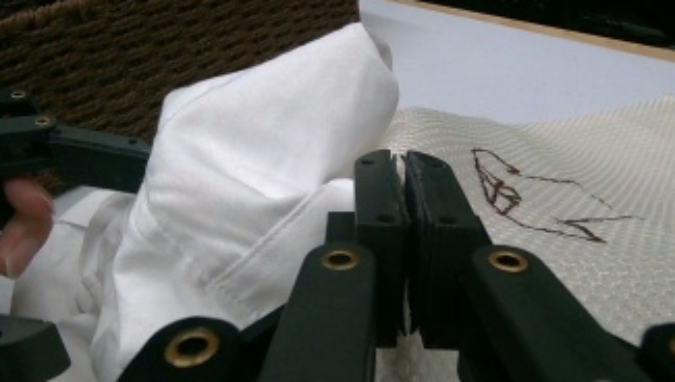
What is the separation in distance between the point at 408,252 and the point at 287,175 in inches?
2.22

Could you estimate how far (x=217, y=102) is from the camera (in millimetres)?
143

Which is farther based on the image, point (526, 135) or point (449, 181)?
point (526, 135)

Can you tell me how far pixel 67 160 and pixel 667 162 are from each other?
0.322 meters

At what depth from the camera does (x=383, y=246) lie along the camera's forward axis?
82mm

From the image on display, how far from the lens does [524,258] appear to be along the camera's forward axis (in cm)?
7.3

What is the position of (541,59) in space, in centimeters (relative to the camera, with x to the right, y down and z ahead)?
(18.7, -12.1, 40.1)

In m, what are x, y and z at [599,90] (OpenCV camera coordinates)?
(0.213, -0.082, 0.353)

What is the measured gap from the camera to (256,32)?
39.0 cm

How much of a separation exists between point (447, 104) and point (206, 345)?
33.4 cm

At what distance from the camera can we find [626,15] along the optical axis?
1.663 m

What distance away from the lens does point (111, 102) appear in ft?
1.094

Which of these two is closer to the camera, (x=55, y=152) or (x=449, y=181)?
(x=449, y=181)

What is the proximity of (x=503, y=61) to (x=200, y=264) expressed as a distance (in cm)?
36.7

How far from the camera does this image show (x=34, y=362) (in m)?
0.120

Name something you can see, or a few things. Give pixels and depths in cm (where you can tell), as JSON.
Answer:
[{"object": "mesh bag", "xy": [646, 225]}, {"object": "white cloth", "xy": [252, 173], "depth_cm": 13.5}]

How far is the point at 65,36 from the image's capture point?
30.0 cm
